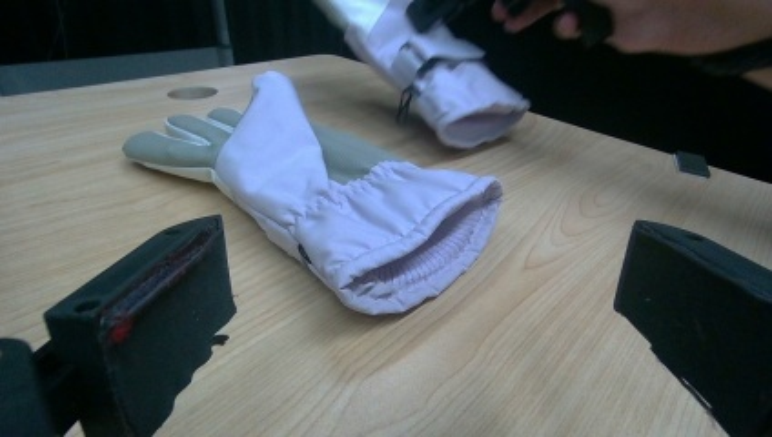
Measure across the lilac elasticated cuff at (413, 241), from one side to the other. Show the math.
True size ~ 7.2 cm
Opposite edges: (375, 169), (440, 291)
Apparent size = sqrt((440 - 375)**2 + (291 - 169)**2) = 138 px
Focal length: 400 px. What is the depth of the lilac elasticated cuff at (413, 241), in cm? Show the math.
Depth = focal length * true size / apparent size = 400 * 7.2 / 138 = 20.9 cm
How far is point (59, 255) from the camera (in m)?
0.193
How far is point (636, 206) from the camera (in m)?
0.263
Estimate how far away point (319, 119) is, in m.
0.371
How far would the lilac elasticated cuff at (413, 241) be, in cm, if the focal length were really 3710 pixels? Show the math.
Depth = focal length * true size / apparent size = 3710 * 7.2 / 138 = 193.6 cm
